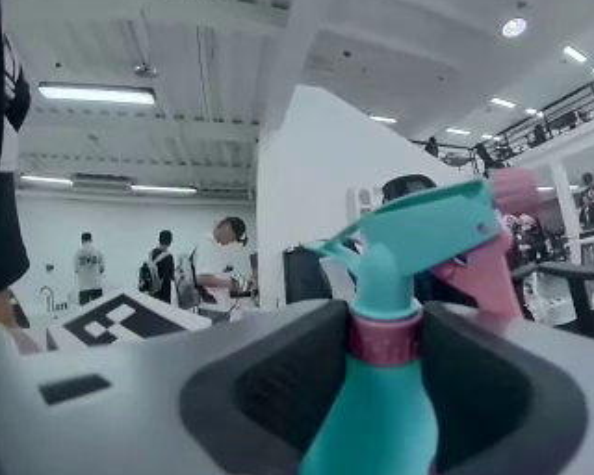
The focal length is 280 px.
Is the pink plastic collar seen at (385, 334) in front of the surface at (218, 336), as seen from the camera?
no

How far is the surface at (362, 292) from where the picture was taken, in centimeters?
about 11.0 centimetres

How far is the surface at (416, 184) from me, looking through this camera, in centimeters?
about 100.0 centimetres

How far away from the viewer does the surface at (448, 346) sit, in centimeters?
about 8.9 centimetres

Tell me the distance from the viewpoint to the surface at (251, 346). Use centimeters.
about 8.0 centimetres

